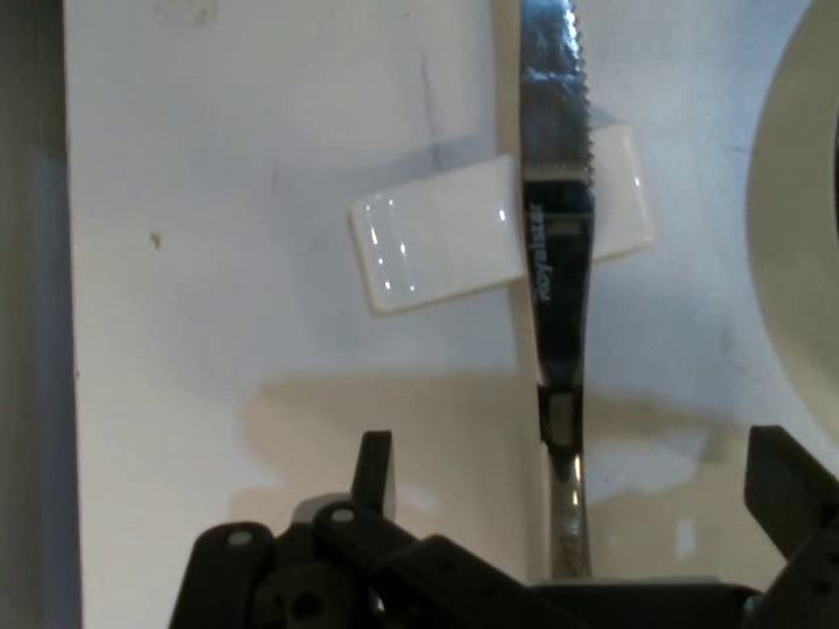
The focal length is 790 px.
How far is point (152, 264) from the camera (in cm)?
22.6
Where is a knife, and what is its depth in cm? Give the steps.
Pixel: (557, 206)
Edges: (531, 289), (586, 287)
Size in pixels = √((586 − 531)² + (289 − 287)²) = 55 px
Real size ≈ 1.3 cm
Distance from the camera = focal length × real size ÷ size in pixels = 790 × 1.3 ÷ 55 = 18.7 cm
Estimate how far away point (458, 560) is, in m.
0.108
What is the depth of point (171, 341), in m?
0.227
